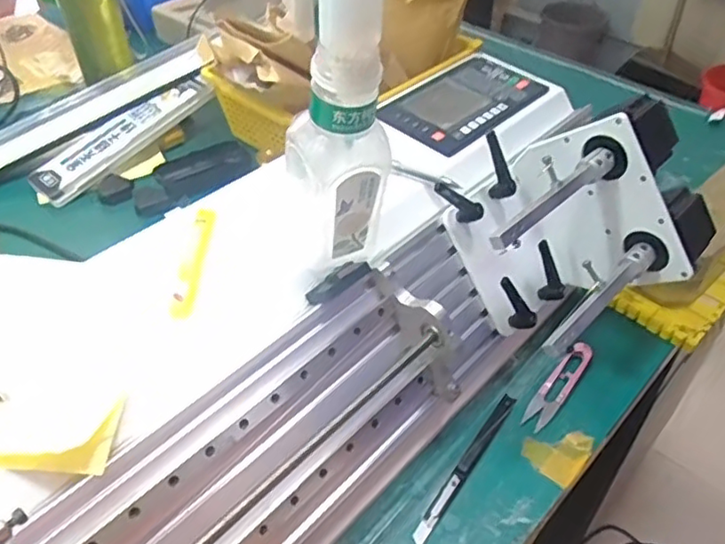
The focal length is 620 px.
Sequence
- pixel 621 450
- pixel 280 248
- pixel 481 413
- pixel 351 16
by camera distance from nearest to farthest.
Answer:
pixel 351 16 → pixel 280 248 → pixel 481 413 → pixel 621 450

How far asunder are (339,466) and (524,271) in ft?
0.749

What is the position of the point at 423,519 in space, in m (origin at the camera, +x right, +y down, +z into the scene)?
(0.044, 0.177, 0.443)

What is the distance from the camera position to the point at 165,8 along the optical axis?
37.14 inches

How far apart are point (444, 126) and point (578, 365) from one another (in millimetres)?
244

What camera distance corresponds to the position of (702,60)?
6.986 ft

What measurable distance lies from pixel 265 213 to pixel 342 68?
0.141 meters

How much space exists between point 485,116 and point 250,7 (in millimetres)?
487

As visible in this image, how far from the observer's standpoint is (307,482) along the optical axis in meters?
0.398

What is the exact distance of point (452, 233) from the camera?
489 millimetres

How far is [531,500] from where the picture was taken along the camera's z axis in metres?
0.458

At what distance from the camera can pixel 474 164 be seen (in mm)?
513

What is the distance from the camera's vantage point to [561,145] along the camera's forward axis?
484mm

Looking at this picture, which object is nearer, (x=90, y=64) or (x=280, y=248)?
(x=280, y=248)

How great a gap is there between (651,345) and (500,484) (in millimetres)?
211

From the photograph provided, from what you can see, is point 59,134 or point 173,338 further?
point 59,134

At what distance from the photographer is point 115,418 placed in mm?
357

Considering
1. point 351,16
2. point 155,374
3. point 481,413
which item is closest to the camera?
point 351,16

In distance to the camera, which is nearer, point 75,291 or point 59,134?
point 75,291

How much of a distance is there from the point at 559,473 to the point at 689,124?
0.580 meters

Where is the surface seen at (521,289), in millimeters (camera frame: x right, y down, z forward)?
(138, 15, 534)

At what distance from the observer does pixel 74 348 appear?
39.3cm

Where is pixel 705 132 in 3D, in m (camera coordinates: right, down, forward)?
(0.458, -0.185, 0.811)
